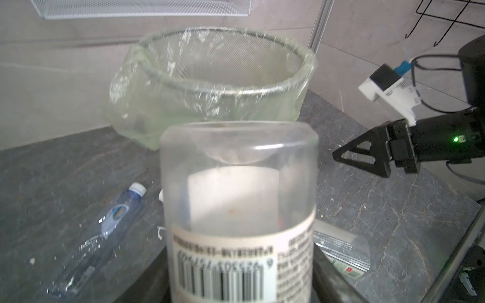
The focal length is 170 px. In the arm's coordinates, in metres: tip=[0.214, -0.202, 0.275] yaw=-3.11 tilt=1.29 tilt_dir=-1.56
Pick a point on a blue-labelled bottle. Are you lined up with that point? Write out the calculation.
Blue-labelled bottle: at (112, 223)
Spot straight below the gripper: below the image
Error right in the image: about -0.235 m
Error up in the image: about 0.117 m
Image right, in the arm's axes = (cos(yaw), sin(yaw)) = (cos(-3.11), sin(-3.11)) = (-1.000, -0.032)
Image up, in the arm's axes = (-sin(yaw), cos(yaw)) = (0.032, -1.000)
Move = error right * image right + error up * image up = -0.235 * (-1.000, -0.032) + 0.117 * (0.032, -1.000) = (0.239, -0.109) m
Goal = tip + move = (0.214, -0.202) + (0.239, -0.109) = (0.453, -0.311) m
Length of the move = sqrt(0.239^2 + (-0.109)^2) = 0.263 m
Lined up (within 0.02 m)? 0.263 >= 0.02, so no
